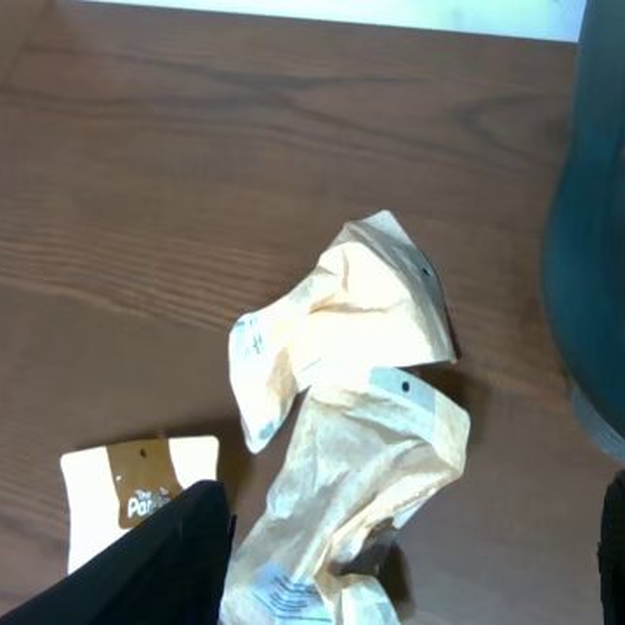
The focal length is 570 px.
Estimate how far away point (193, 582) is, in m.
0.084
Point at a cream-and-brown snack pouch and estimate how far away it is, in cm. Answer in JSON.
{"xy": [127, 476], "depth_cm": 43.9}
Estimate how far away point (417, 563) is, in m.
0.402
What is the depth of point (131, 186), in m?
0.552
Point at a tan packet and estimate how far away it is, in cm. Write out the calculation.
Pixel: (360, 318)
Edge pixels: (230, 371), (434, 275)
Size in the image = sqrt((434 - 230)^2 + (371 - 275)^2) = 225 px
Physical size ≈ 17.7 cm
Distance from the camera = focal length * physical size / size in the image = 570 * 17.7 / 225 = 44.8 cm
